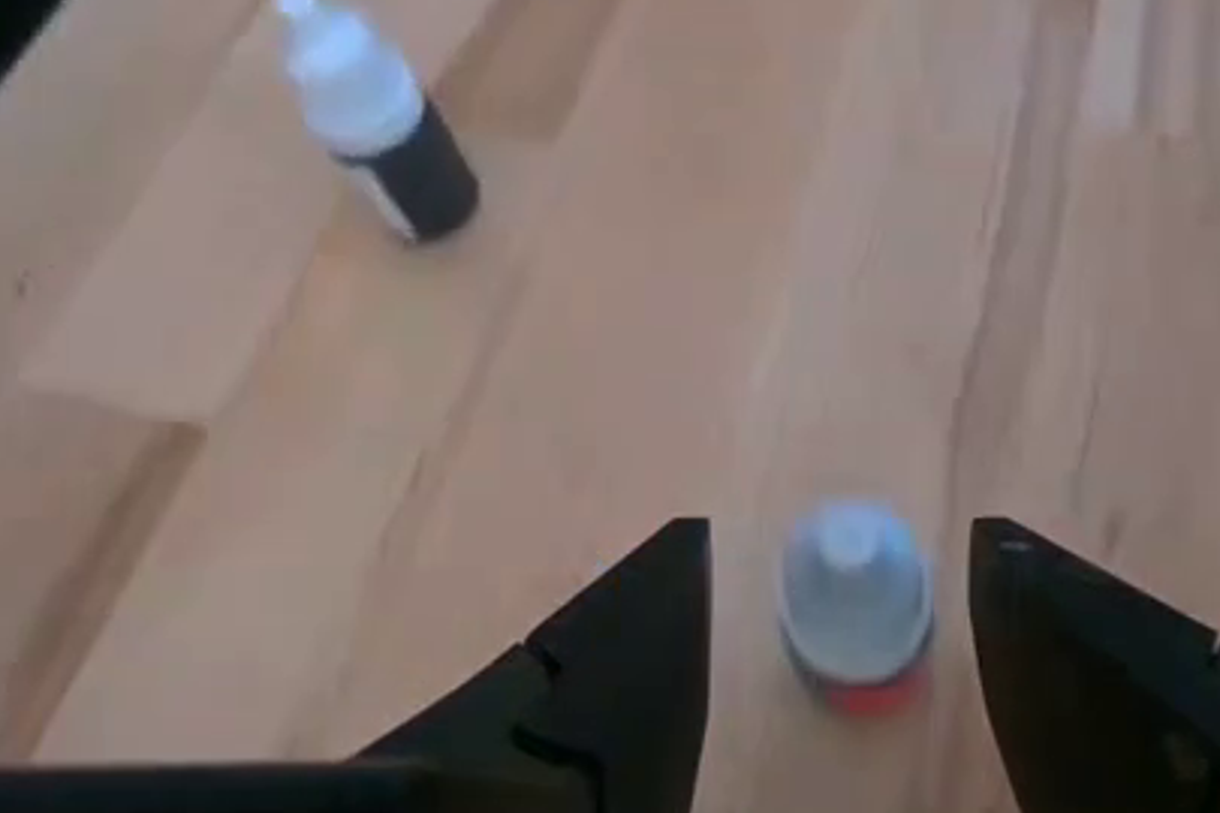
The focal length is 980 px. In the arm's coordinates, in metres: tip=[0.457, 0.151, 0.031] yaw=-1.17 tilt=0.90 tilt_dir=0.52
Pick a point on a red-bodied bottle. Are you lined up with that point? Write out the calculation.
Red-bodied bottle: pixel (854, 594)
Where the gripper would land if lowered vertically: (852, 556)
Error right in the picture ≈ 0.000 m
Error up in the picture ≈ -0.004 m
Picture right, in the arm's axes = (cos(yaw), sin(yaw)) = (cos(-1.17), sin(-1.17)) = (0.390, -0.921)
Picture up, in the arm's axes = (-sin(yaw), cos(yaw)) = (0.921, 0.390)
Move = error right × picture right + error up × picture up = 0.000 × (0.390, -0.921) + (-0.004) × (0.921, 0.390) = (-0.004, -0.002) m
Target = tip + move = (0.457, 0.151) + (-0.004, -0.002) = (0.453, 0.149) m
Length of the move = √((-0.004)² + (-0.002)²) = 0.004 m
Lined up (within 0.02 m)? 0.004 < 0.02, so yes
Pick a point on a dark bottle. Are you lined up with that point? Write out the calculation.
Dark bottle: pixel (381, 121)
Where the gripper would land if lowered vertically: (852, 556)
Error right in the picture ≈ -0.071 m
Error up in the picture ≈ 0.074 m
Picture right, in the arm's axes = (cos(yaw), sin(yaw)) = (cos(-1.17), sin(-1.17)) = (0.390, -0.921)
Picture up, in the arm's axes = (-sin(yaw), cos(yaw)) = (0.921, 0.390)
Move = error right × picture right + error up × picture up = -0.071 × (0.390, -0.921) + 0.074 × (0.921, 0.390) = (0.040, 0.094) m
Target = tip + move = (0.457, 0.151) + (0.040, 0.094) = (0.497, 0.245) m
Length of the move = √(0.040² + 0.094²) = 0.102 m
Lined up (within 0.02 m)? 0.102 ≥ 0.02, so no
